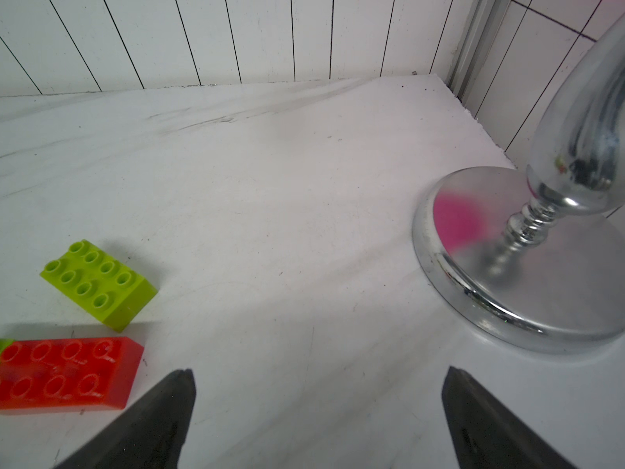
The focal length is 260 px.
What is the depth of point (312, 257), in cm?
20.6
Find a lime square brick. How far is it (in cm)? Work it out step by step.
Pixel: (87, 274)
Endpoints: (63, 255), (138, 311)
Apparent size = √((138 - 63)² + (311 - 255)²) = 94 px
Physical size ≈ 6.5 cm
Distance = focal length · physical size / apparent size = 260 · 6.5 / 94 = 18.0 cm
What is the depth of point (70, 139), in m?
0.298
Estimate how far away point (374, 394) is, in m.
0.152
